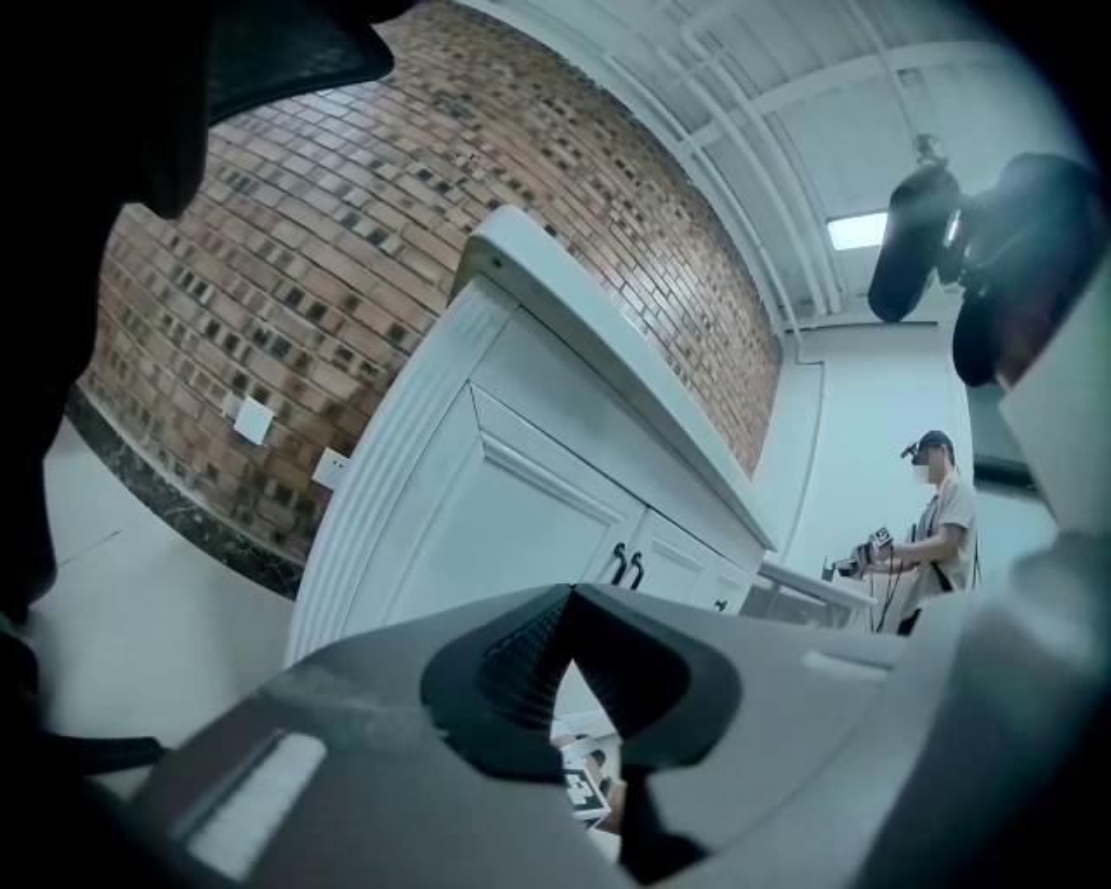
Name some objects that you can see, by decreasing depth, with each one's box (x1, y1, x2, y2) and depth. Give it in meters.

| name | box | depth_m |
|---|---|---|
| white wall socket | [312, 448, 349, 491] | 0.499 |
| white wooden cabinet | [286, 208, 772, 663] | 0.256 |

